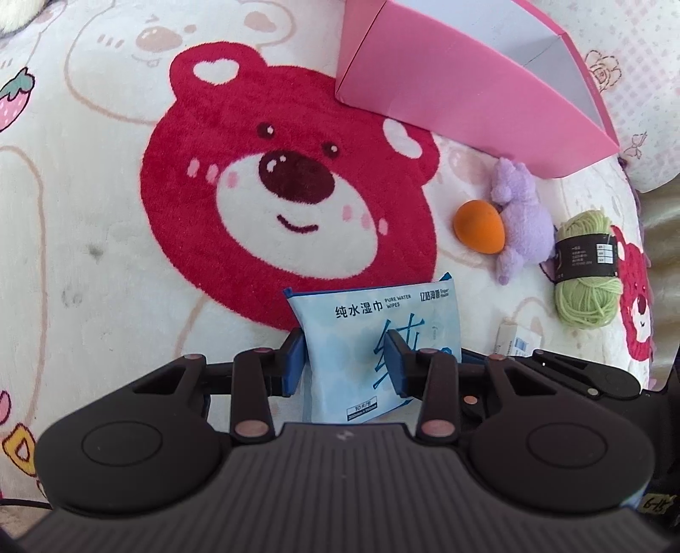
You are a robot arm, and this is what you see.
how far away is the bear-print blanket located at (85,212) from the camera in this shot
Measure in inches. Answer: approx. 6 in
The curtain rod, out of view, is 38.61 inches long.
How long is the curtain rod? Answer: The curtain rod is 38.61 inches long.
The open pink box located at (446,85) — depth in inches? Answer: approx. 8 in
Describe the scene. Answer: A black gripper holds a pale blue packet of wipes above a white blanket printed with a red bear face. A pink box, a small purple plush toy, an orange rounded object and a bundle of green yarn lie nearby.
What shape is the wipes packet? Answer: The wipes packet is roughly rectangular.
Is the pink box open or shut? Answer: Open
